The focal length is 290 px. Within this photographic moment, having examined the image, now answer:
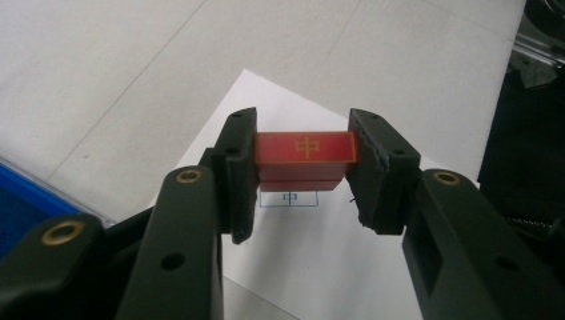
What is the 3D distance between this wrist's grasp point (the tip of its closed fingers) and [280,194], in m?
0.048

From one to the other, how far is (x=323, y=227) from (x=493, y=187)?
0.101 m

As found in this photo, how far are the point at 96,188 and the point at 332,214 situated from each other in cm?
12.0

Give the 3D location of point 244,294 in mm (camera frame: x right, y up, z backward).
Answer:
(-18, -61, -133)

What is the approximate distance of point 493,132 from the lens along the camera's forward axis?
181 millimetres

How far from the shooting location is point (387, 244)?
0.145m

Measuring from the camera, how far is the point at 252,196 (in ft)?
0.281

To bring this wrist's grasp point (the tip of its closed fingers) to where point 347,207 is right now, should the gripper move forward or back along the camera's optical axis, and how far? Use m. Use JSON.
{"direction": "forward", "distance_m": 0.042}

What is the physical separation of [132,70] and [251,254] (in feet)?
0.418

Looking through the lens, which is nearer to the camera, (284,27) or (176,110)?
(176,110)

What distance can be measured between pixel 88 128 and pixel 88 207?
44mm

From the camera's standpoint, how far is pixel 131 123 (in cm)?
15.8

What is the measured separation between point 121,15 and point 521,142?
0.266 meters

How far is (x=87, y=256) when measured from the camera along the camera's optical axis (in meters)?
0.054

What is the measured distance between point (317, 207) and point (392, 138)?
7.2cm

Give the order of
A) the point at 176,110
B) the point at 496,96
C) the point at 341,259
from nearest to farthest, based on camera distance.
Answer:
the point at 341,259, the point at 176,110, the point at 496,96

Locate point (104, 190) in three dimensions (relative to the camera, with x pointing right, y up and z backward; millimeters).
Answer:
(-90, -15, -145)

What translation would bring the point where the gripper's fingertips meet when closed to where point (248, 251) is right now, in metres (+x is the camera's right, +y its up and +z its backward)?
(-0.021, -0.048, -0.031)

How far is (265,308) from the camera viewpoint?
131 millimetres

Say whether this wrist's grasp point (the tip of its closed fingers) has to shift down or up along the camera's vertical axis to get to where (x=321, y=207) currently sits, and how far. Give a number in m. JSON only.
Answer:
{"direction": "down", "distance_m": 0.029}

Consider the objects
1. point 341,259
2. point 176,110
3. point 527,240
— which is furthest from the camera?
point 176,110

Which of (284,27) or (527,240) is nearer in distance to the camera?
(527,240)

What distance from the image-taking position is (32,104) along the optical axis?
159mm

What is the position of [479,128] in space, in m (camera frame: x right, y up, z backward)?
(0.119, 0.019, -0.174)

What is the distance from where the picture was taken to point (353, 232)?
146 millimetres

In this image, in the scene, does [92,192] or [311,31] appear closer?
[92,192]

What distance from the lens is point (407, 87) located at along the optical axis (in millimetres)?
180
